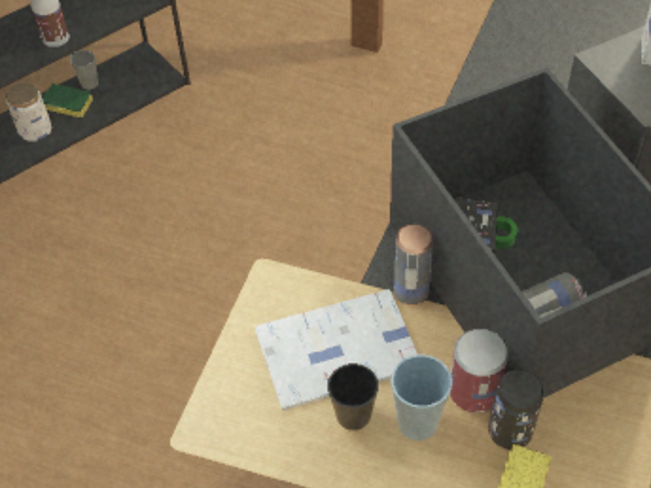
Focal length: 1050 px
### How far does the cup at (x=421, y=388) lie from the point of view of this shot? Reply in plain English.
Roughly 1.43m.

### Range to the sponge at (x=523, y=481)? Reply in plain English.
Roughly 1.35m.

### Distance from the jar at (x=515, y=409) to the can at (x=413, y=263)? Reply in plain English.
~0.27m

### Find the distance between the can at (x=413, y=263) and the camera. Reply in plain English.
Estimated at 1.48m.

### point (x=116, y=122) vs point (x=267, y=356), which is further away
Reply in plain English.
Point (x=116, y=122), I'd say.

